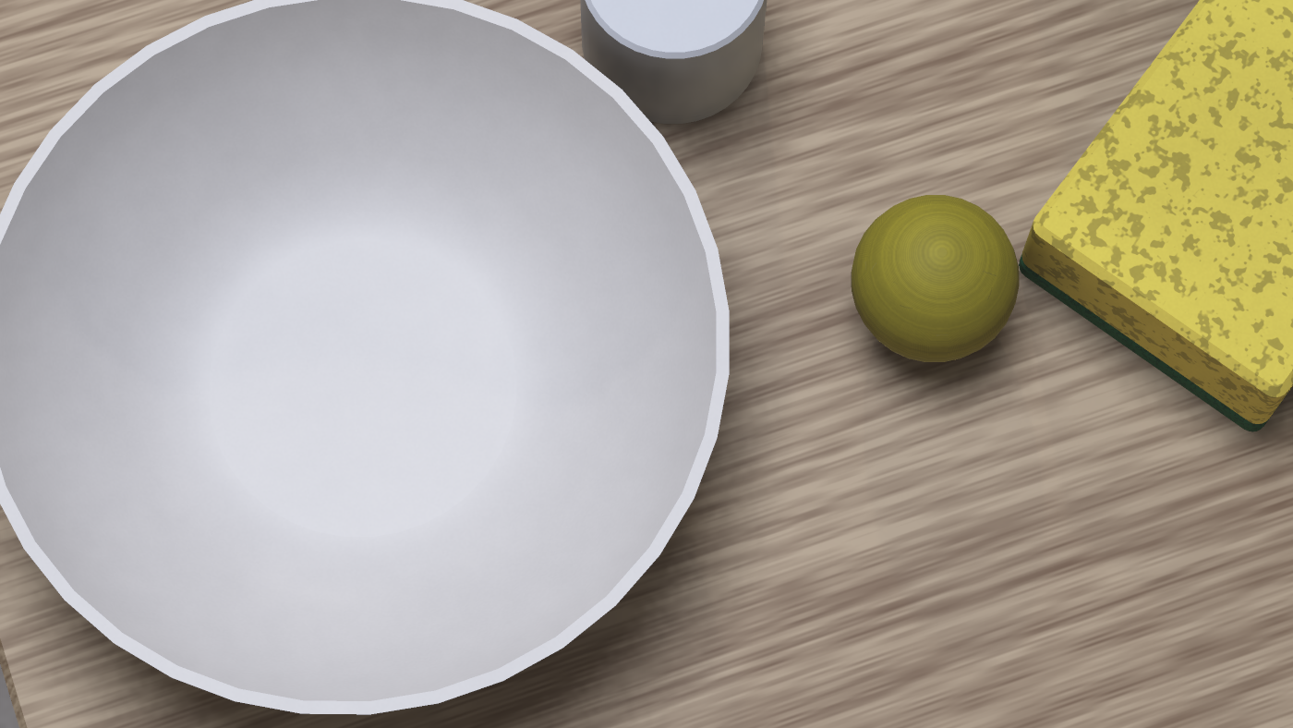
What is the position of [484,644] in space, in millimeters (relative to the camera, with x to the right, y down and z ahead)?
(-37, 64, 776)

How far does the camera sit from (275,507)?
0.81 m

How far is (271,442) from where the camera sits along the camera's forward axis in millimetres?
814

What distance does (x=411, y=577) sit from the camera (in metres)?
0.80

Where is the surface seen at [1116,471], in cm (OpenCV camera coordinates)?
(11.4, 2.6, 81.7)

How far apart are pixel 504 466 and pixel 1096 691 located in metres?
0.15

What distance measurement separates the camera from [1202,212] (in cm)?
80.1

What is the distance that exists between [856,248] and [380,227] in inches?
4.64

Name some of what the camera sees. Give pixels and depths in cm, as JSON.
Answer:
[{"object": "ball", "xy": [935, 278], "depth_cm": 79.0}]

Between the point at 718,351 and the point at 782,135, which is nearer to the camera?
the point at 718,351

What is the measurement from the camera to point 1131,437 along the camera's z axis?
82.0 centimetres

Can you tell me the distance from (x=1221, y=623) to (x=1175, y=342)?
0.224ft

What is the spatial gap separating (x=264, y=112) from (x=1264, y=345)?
246 mm

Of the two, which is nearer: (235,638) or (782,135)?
(235,638)

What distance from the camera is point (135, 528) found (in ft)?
2.61

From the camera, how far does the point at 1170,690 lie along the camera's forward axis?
802 millimetres

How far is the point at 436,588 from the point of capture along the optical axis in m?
0.80
